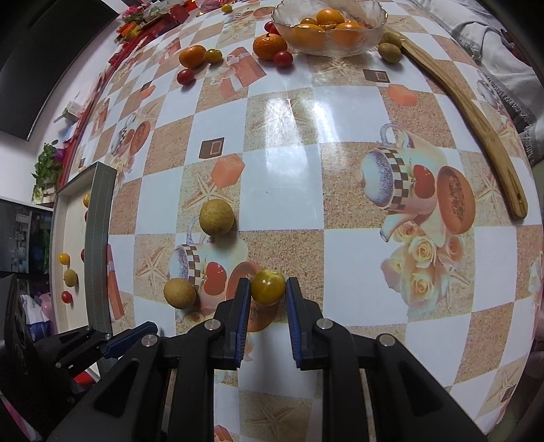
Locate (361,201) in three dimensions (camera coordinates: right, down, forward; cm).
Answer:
(6.5, -2.1, 13.2)

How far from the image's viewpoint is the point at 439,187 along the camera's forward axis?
0.114 meters

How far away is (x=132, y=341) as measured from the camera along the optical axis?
13.5cm

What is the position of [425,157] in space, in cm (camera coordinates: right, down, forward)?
(12.2, -5.7, 11.9)

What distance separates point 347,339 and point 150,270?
18.3cm

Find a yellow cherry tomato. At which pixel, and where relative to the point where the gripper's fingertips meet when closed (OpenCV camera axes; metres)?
(268, 287), offset (0.000, -0.005, -0.015)

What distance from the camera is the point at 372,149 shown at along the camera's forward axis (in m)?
0.133

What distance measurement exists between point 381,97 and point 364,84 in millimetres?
21

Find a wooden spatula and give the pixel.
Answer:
[476,122]

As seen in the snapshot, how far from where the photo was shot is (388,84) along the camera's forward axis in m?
0.134

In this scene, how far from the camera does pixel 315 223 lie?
0.140 meters

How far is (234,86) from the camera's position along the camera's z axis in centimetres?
18.2

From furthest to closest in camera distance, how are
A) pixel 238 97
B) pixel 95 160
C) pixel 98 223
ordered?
pixel 95 160 > pixel 98 223 > pixel 238 97

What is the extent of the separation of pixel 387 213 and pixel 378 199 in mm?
12

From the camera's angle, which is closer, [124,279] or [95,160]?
[124,279]

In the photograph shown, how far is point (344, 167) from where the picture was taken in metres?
0.138

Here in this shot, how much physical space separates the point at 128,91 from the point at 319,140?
0.394 metres

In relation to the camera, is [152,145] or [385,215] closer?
[385,215]

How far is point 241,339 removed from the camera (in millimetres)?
76
